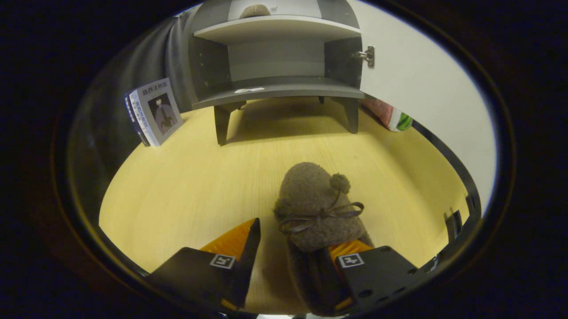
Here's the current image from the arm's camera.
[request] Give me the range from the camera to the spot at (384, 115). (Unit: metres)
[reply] Roughly 0.355 metres.
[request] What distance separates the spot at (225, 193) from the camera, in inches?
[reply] Roughly 8.4 inches.
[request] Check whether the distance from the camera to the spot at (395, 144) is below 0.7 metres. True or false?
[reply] True.
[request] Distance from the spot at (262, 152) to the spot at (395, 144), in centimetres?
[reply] Roughly 34.2 centimetres.
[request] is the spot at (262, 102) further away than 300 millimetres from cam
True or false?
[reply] True.
